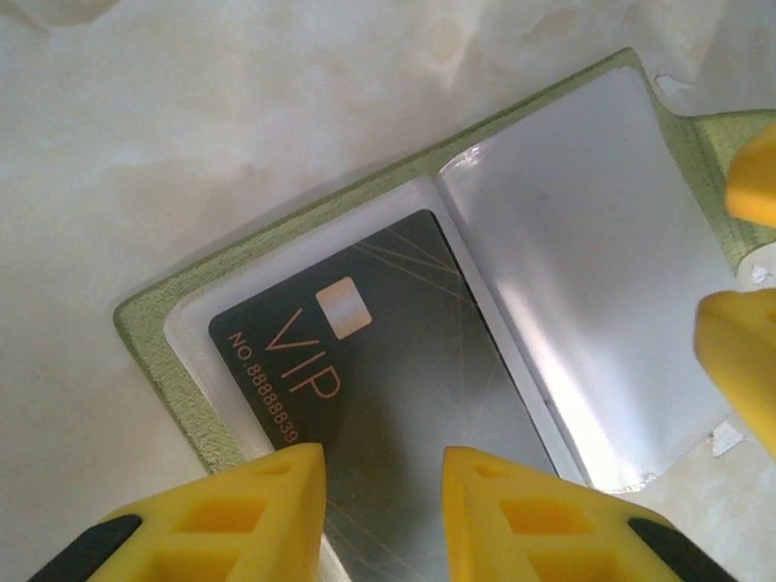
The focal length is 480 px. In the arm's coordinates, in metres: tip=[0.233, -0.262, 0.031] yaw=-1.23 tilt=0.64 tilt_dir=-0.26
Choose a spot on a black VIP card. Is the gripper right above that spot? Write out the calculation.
Black VIP card: at (365, 357)
Spot straight below the gripper: (370, 459)
Offset right in the picture ≈ -0.002 m
Offset up in the picture ≈ 0.022 m
Picture right, in the arm's axes = (cos(yaw), sin(yaw)) = (cos(-1.23), sin(-1.23)) = (0.334, -0.942)
Picture up, in the arm's axes = (-sin(yaw), cos(yaw)) = (0.942, 0.334)
Move = offset right × picture right + offset up × picture up = -0.002 × (0.334, -0.942) + 0.022 × (0.942, 0.334) = (0.020, 0.009) m
New position = tip + move = (0.233, -0.262) + (0.020, 0.009) = (0.253, -0.253) m
Length of the move = √(0.020² + 0.009²) = 0.022 m
Lined up (within 0.02 m)? 0.022 ≥ 0.02, so no
